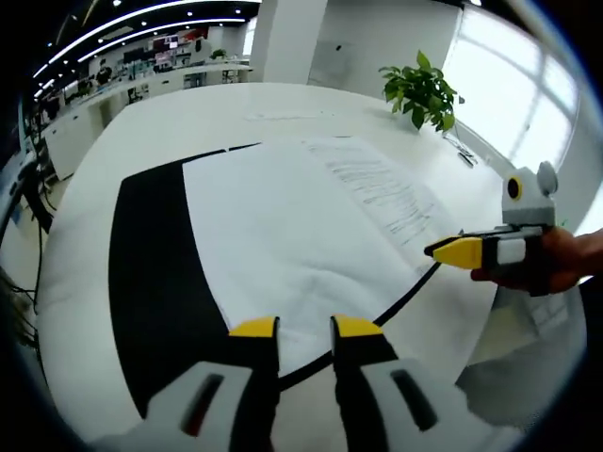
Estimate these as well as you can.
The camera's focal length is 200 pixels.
What's the camera's distance to pixel [361, 271]? (Unit: cm)

About 18.0 centimeters.

What's the camera's distance to pixel [418, 227]? (Unit: cm)

About 23.9 centimeters.

What's the camera's distance to pixel [319, 321]? (Unit: cm)

About 14.5 centimeters.

